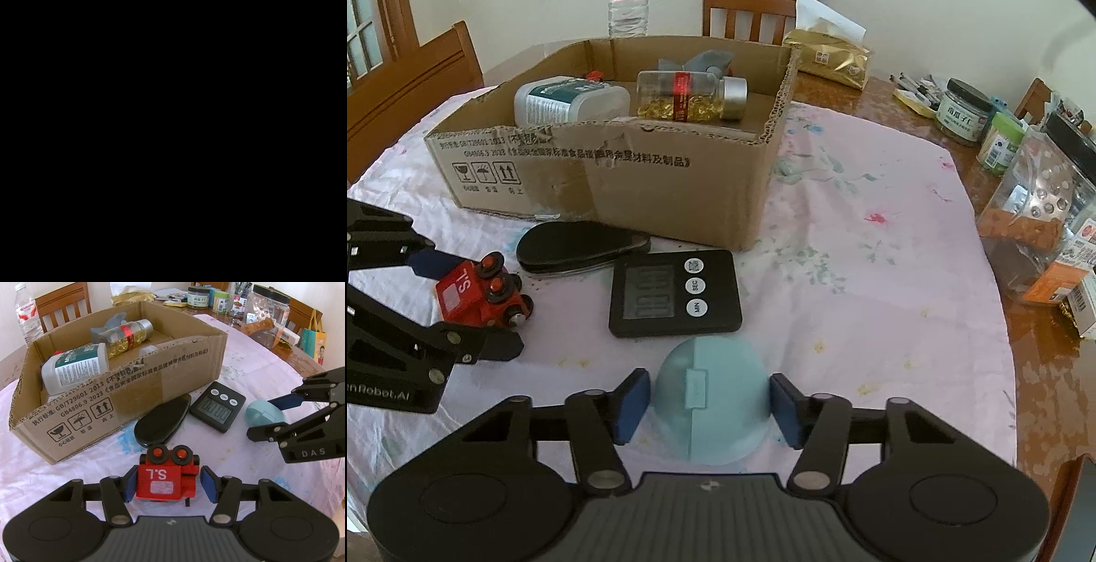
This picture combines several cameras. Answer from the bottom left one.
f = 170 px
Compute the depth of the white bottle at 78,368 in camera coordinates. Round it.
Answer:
17 cm
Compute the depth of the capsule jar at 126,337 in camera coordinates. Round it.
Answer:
24 cm
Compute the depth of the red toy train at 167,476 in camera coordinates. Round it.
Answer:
13 cm
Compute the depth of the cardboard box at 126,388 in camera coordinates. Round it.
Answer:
15 cm
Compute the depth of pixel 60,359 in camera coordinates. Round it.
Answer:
17 cm
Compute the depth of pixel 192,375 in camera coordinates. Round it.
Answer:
20 cm
